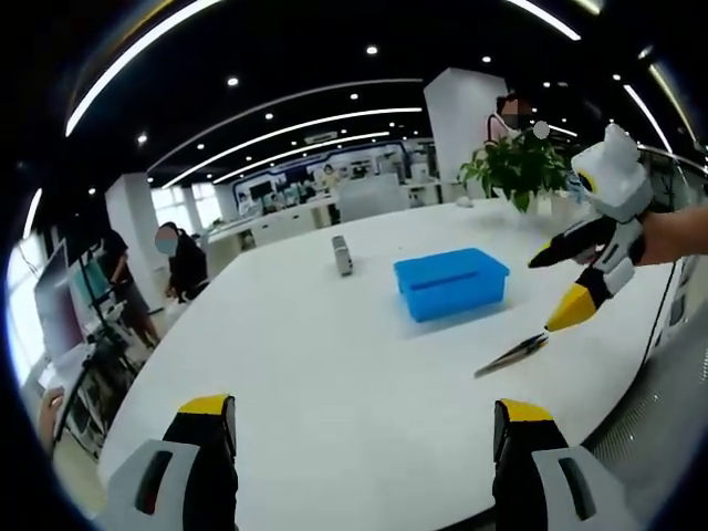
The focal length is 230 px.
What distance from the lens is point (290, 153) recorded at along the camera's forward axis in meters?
4.397

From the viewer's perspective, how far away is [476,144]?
2.453 metres

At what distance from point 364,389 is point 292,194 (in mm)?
5085

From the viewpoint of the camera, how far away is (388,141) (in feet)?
15.056

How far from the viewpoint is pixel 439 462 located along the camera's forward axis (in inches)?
5.99

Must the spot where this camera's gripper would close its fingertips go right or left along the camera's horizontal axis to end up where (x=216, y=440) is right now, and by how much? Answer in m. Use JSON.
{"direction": "left", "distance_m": 0.059}

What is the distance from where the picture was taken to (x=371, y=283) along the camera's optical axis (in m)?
0.479

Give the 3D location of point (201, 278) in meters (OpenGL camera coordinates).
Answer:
(-1.345, 0.068, -1.564)

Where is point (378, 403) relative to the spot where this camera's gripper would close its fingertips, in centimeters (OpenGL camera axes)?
(1.0, -6.6, -11.2)

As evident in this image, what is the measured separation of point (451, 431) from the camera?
17.7 cm

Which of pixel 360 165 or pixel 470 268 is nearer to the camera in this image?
pixel 470 268

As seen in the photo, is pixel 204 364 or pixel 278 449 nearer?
pixel 278 449

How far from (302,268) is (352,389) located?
0.464m

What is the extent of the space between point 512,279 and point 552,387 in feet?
0.826

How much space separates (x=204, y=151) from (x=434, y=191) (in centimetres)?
429.4

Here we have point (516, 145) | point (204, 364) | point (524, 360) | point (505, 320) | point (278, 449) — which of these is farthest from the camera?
point (516, 145)

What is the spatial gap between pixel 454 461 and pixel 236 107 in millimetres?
4249

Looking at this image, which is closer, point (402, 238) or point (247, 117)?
point (402, 238)

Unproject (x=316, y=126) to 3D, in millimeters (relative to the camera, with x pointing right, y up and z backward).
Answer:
(-1059, 3426, -4065)

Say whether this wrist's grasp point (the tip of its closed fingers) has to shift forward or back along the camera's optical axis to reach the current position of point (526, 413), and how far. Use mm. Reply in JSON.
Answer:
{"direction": "back", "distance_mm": 43}

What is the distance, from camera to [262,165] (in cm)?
448.2

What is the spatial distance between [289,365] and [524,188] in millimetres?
755

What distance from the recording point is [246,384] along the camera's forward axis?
0.279m

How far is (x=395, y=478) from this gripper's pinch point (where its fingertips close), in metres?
0.113

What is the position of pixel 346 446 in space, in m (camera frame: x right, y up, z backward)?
(-0.019, -0.154, -0.186)

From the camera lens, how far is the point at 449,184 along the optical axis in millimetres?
2812

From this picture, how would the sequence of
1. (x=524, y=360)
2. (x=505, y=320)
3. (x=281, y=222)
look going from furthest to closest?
(x=281, y=222)
(x=505, y=320)
(x=524, y=360)
